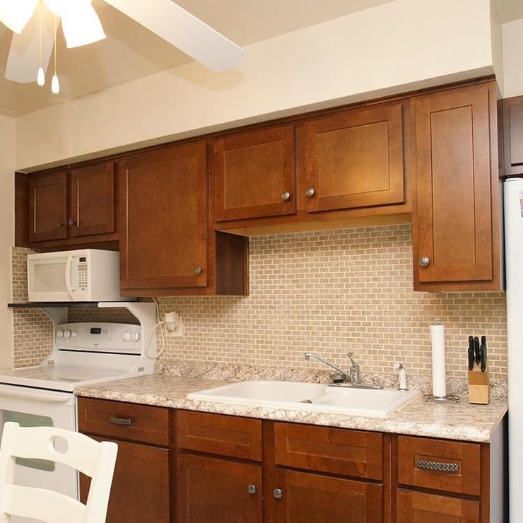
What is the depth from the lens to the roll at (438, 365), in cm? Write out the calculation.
Edge pixels: (436, 322), (440, 400)
True size parallel to the image plane ~ 33.5 cm
Apparent size = sqrt((440 - 436)**2 + (400 - 322)**2) = 78 px
Focal length ~ 500 px
Distance = focal length * true size / apparent size = 500 * 33.5 / 78 = 214.7 cm
